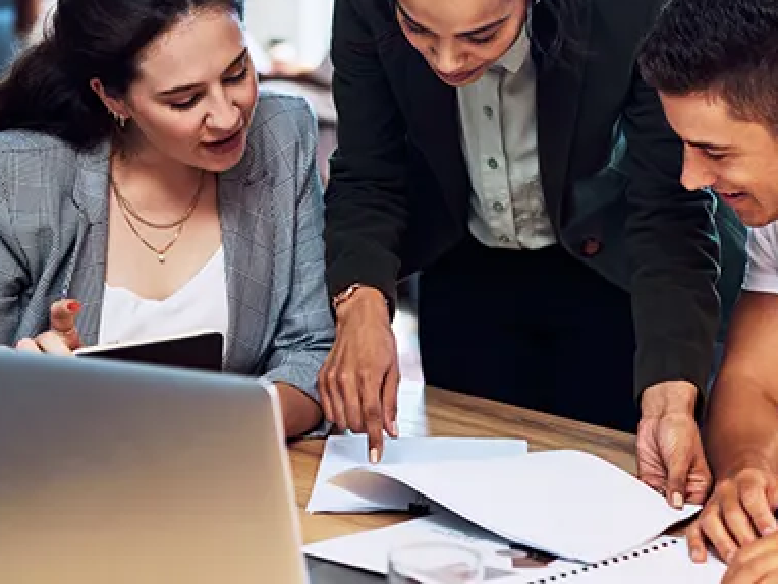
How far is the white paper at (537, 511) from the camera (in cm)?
157.7
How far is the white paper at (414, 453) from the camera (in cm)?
175.9
